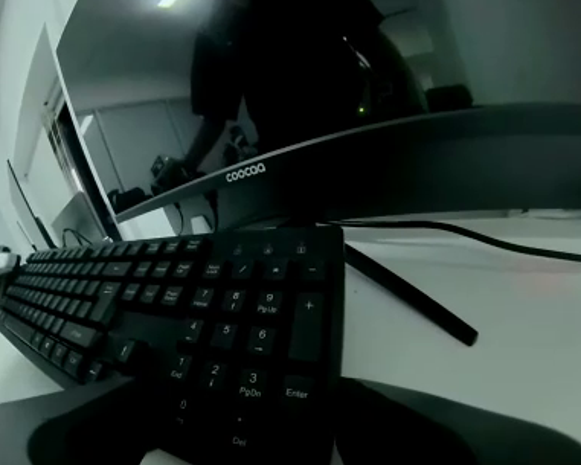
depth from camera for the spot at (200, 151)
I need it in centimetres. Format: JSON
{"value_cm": 21.6}
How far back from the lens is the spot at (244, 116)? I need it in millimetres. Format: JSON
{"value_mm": 185}
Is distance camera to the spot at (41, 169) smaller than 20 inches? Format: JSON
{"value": false}
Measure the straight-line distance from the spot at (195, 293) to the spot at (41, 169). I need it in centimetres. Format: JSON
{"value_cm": 236.2}
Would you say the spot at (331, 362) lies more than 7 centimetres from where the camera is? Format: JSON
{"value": true}
